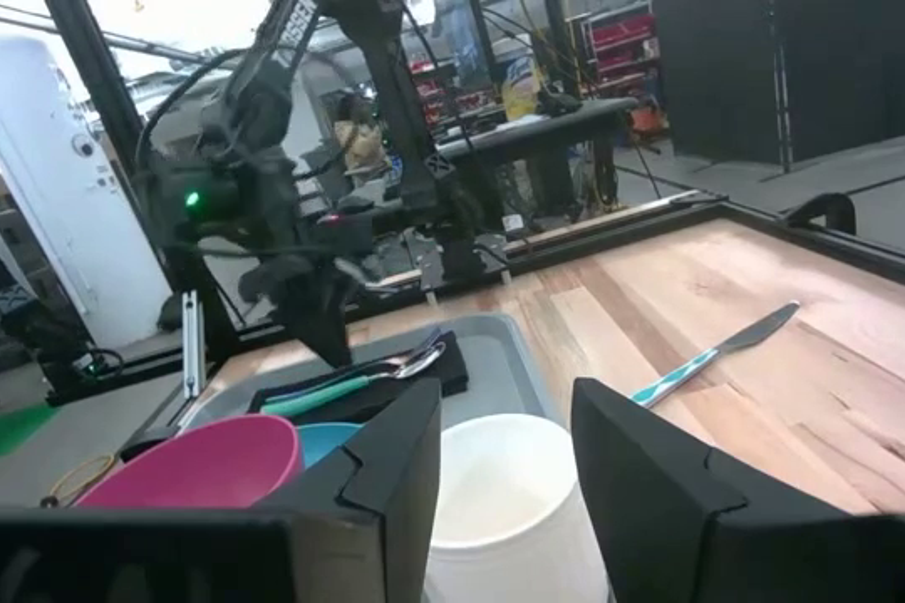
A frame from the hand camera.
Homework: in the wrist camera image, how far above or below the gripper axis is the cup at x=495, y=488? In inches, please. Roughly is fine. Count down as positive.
+4
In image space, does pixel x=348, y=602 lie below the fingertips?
yes
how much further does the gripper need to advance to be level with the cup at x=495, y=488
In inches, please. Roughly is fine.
4
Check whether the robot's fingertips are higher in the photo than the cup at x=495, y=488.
yes
